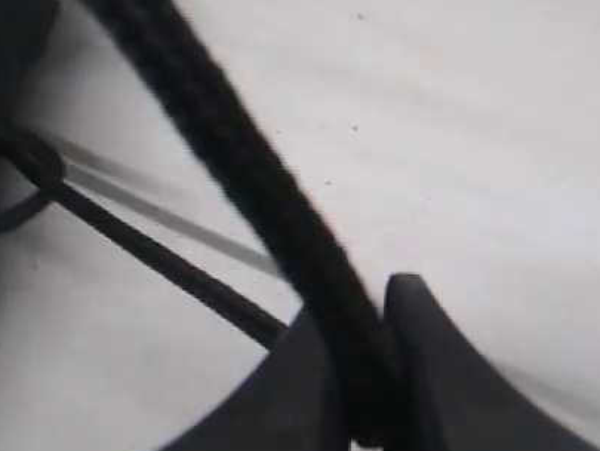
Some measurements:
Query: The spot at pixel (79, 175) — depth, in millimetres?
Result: 332 millimetres or so.
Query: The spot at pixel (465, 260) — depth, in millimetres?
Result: 271 millimetres or so.
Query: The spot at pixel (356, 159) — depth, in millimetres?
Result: 291 millimetres or so.
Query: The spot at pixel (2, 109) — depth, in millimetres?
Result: 286 millimetres or so.
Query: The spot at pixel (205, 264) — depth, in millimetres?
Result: 305 millimetres or so.
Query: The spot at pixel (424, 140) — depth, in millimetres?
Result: 283 millimetres or so.
